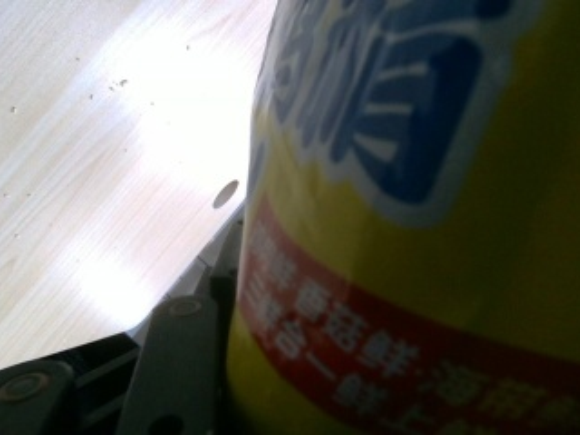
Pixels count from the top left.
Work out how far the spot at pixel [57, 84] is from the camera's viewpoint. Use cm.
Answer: 21.5 centimetres
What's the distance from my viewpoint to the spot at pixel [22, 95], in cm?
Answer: 20.2 centimetres
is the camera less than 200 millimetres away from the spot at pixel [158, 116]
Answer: no
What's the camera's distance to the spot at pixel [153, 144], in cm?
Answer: 33.0 centimetres
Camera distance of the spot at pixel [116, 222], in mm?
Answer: 366 millimetres
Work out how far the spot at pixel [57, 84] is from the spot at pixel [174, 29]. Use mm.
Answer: 87 millimetres
